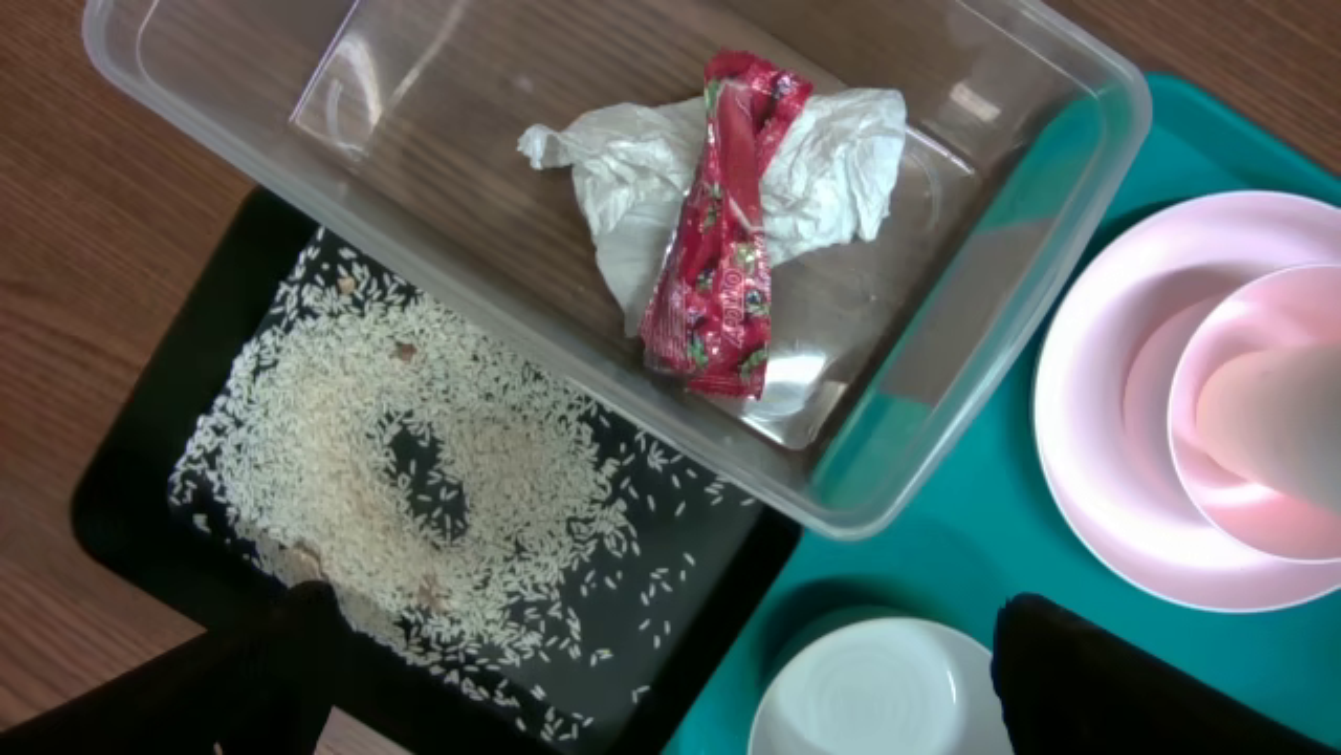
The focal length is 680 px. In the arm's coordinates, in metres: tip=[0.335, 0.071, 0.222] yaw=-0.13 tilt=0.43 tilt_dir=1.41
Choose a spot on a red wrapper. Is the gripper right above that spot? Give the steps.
Red wrapper: at (705, 332)
Where the gripper would land: (664, 439)
Gap right in the image ≈ 0.016 m
Gap up in the image ≈ 0.048 m
Image right, in the arm's axes = (cos(yaw), sin(yaw)) = (cos(-0.13), sin(-0.13)) = (0.992, -0.130)
Image up, in the arm's axes = (-sin(yaw), cos(yaw)) = (0.130, 0.992)
Move = gap right × image right + gap up × image up = 0.016 × (0.992, -0.130) + 0.048 × (0.130, 0.992) = (0.022, 0.046) m
Goal = tip + move = (0.335, 0.071) + (0.022, 0.046) = (0.357, 0.117) m
Length of the move = √(0.022² + 0.046²) = 0.051 m
Lined up (within 0.02 m)? 0.051 ≥ 0.02, so no
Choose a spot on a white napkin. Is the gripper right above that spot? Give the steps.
White napkin: at (631, 147)
Where the gripper would land: (664, 439)
Gap right in the image ≈ -0.013 m
Gap up in the image ≈ 0.118 m
Image right, in the arm's axes = (cos(yaw), sin(yaw)) = (cos(-0.13), sin(-0.13)) = (0.992, -0.130)
Image up, in the arm's axes = (-sin(yaw), cos(yaw)) = (0.130, 0.992)
Move = gap right × image right + gap up × image up = -0.013 × (0.992, -0.130) + 0.118 × (0.130, 0.992) = (0.002, 0.119) m
Goal = tip + move = (0.335, 0.071) + (0.002, 0.119) = (0.337, 0.190) m
Length of the move = √(0.002² + 0.119²) = 0.119 m
Lined up (within 0.02 m)? 0.119 ≥ 0.02, so no
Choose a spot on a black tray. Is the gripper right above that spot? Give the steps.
Black tray: at (137, 537)
Where the gripper would land: (664, 439)
Gap right in the image ≈ -0.245 m
Gap up in the image ≈ -0.047 m
Image right, in the arm's axes = (cos(yaw), sin(yaw)) = (cos(-0.13), sin(-0.13)) = (0.992, -0.130)
Image up, in the arm's axes = (-sin(yaw), cos(yaw)) = (0.130, 0.992)
Move = gap right × image right + gap up × image up = -0.245 × (0.992, -0.130) + (-0.047) × (0.130, 0.992) = (-0.249, -0.015) m
Goal = tip + move = (0.335, 0.071) + (-0.249, -0.015) = (0.086, 0.056) m
Length of the move = √((-0.249)² + (-0.015)²) = 0.249 m
Lined up (within 0.02 m)? 0.249 ≥ 0.02, so no
